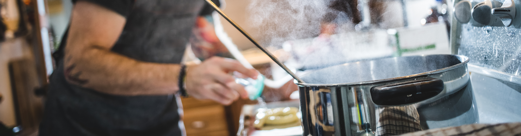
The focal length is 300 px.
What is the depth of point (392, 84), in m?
0.421
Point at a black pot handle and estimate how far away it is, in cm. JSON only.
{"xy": [406, 91], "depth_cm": 41.8}
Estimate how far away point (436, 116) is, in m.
0.445
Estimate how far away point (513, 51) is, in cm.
48.3
